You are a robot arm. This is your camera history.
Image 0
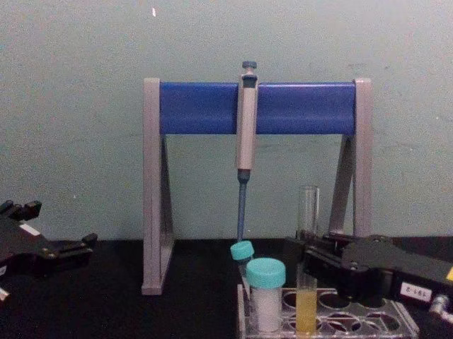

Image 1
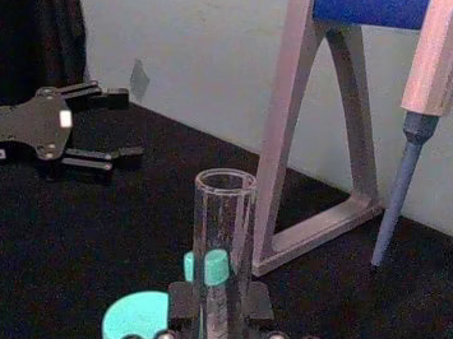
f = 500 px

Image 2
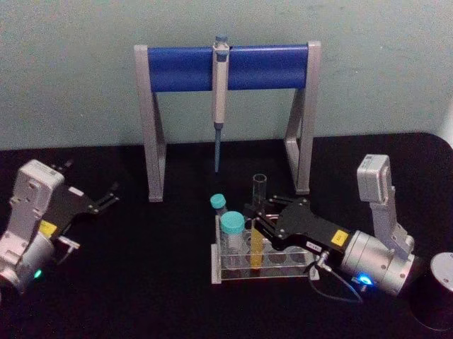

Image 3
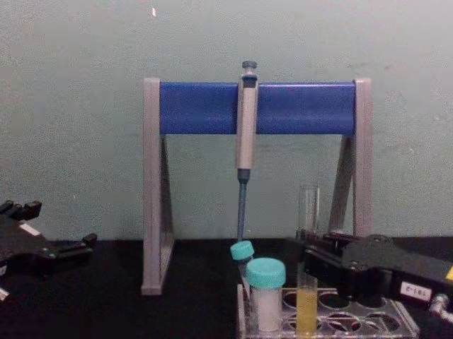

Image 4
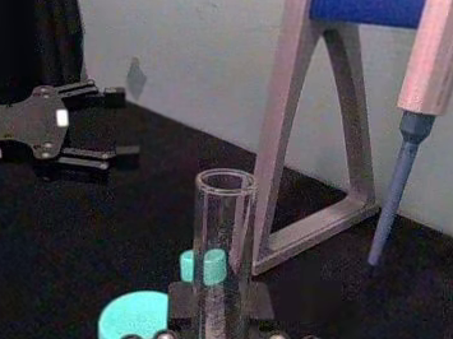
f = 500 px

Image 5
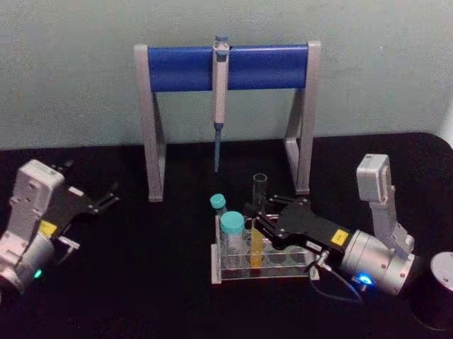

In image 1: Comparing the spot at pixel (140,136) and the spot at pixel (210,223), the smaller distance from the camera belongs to the spot at pixel (210,223).
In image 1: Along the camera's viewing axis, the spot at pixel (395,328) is 14.5 inches out.
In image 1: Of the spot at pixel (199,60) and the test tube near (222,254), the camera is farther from the spot at pixel (199,60).
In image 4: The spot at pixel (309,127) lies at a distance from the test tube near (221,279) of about 17.9 inches.
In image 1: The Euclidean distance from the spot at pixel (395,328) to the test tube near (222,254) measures 10.7 inches.
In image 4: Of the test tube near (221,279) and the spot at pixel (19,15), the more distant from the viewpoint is the spot at pixel (19,15).
